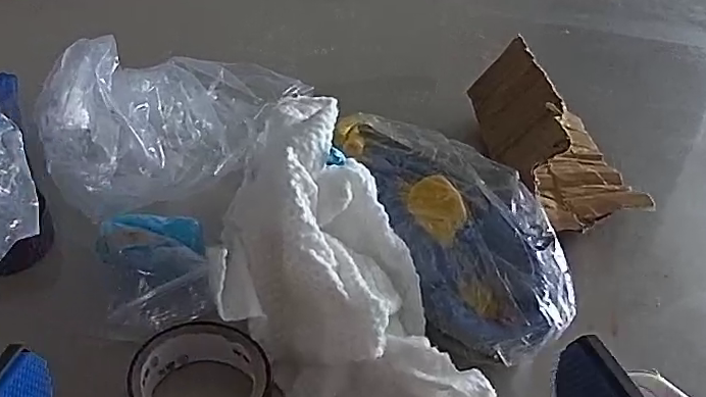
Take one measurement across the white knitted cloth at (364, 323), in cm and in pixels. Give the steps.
Actual size ≈ 5.8 cm
Opposite edges: (275, 372), (420, 293)
Apparent size = √((420 - 275)² + (372 - 293)²) = 165 px
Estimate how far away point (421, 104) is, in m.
0.379
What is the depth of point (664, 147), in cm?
35.3
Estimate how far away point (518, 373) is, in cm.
22.2
